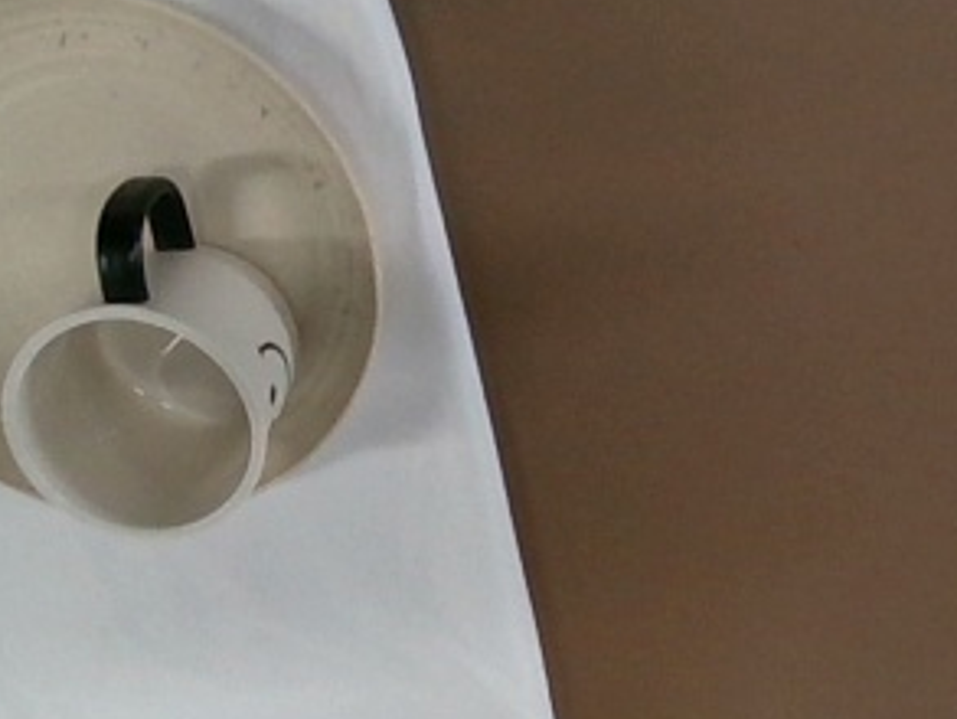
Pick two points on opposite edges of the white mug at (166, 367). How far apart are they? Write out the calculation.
Actual span ~ 11.7 cm
Endpoints: (80, 515), (233, 255)
Apparent span = sqrt((233 - 80)**2 + (515 - 255)**2) = 302 px
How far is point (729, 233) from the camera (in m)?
0.529
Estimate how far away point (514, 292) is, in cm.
54.1
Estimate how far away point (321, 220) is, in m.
0.520
